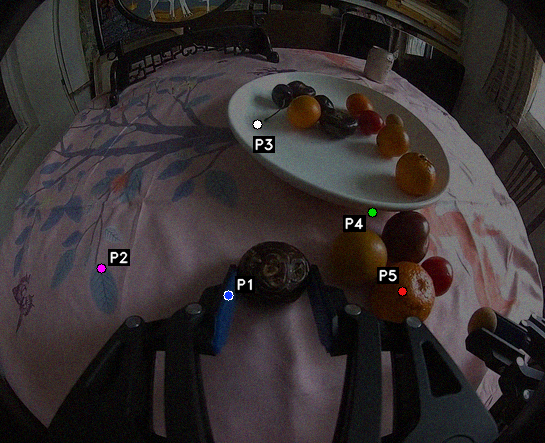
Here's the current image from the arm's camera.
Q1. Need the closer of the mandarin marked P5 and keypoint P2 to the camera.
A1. The mandarin marked P5.

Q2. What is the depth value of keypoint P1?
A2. 9.4 centimeters.

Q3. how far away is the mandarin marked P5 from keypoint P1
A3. 9.5 centimeters.

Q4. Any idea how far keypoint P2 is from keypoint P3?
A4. 20.1 centimeters.

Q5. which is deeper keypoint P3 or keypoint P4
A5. Keypoint P3.

